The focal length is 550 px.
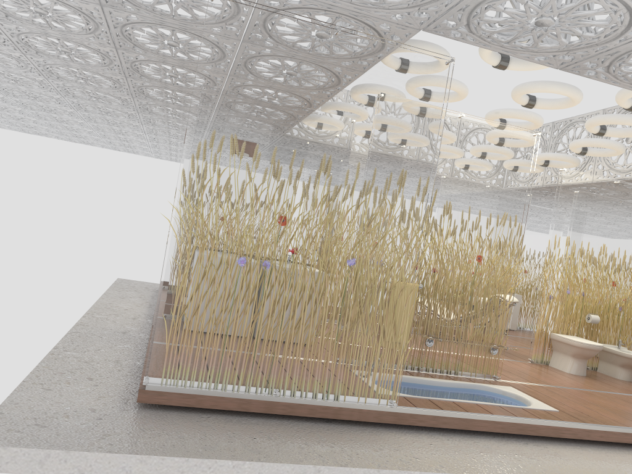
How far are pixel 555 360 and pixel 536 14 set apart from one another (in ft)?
16.5

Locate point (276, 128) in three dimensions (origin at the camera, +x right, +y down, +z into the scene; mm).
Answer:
(-270, -738, 3707)

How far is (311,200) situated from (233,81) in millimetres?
952

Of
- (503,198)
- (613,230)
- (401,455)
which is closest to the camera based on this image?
(401,455)

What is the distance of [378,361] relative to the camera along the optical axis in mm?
3951

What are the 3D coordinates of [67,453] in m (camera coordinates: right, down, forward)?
(-1.28, 1.11, 2.81)

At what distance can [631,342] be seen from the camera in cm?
757

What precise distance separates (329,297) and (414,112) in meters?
1.46

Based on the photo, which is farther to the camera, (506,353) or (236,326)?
(506,353)

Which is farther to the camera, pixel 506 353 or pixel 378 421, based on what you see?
pixel 506 353

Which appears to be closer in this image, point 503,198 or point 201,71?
point 201,71

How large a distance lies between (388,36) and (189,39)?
1982 mm

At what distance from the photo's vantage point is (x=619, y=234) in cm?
746

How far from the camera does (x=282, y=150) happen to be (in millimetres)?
3724

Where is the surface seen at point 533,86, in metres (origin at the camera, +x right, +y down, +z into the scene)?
(2.23, -1.54, 5.60)

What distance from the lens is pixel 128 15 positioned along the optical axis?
480cm

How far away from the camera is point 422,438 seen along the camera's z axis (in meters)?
3.94

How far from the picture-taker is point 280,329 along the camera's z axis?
3762mm

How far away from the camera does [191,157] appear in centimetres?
357

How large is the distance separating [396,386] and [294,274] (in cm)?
113

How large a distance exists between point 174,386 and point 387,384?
4.94ft

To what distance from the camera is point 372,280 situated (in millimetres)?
3920

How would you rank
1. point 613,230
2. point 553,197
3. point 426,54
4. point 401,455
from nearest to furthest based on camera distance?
point 401,455 < point 426,54 < point 613,230 < point 553,197
